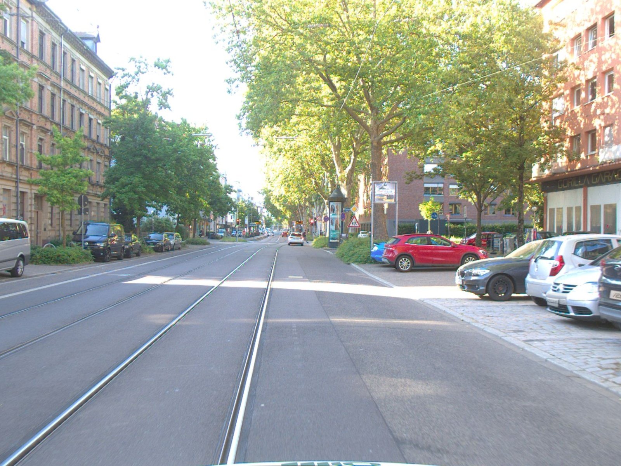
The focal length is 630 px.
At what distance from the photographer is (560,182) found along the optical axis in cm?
4013

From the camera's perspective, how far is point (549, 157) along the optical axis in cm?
3415

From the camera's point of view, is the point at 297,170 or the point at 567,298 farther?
the point at 297,170

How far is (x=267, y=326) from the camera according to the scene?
10.3m

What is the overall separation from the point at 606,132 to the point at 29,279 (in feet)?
97.5

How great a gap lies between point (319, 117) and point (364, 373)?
47802mm

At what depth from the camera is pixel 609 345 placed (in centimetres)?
906

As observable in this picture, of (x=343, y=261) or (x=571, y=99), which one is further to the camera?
(x=571, y=99)

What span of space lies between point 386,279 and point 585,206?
64.6ft

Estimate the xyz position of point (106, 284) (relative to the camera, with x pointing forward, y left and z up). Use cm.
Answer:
(1730, 565, -135)

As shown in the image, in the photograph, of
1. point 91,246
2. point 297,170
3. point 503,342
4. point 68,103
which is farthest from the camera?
point 297,170

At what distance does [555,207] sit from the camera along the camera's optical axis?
40.7 metres

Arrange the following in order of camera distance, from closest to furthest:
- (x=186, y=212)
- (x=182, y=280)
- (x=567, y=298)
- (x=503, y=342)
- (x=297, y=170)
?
1. (x=503, y=342)
2. (x=567, y=298)
3. (x=182, y=280)
4. (x=186, y=212)
5. (x=297, y=170)

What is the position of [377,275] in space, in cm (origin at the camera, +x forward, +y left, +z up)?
(2441, -260, -156)

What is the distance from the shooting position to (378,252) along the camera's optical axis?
93.6ft

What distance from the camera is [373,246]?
32.1m

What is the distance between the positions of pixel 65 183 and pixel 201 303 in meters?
17.7

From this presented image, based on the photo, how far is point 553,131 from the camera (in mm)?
35753

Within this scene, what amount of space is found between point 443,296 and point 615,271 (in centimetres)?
734

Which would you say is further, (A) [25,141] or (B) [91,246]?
(A) [25,141]

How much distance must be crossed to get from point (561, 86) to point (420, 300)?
95.6 feet

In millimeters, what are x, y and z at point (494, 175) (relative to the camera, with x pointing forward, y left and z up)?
(42010, -12267, 3664)

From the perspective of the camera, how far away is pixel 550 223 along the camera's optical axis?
41.9 m
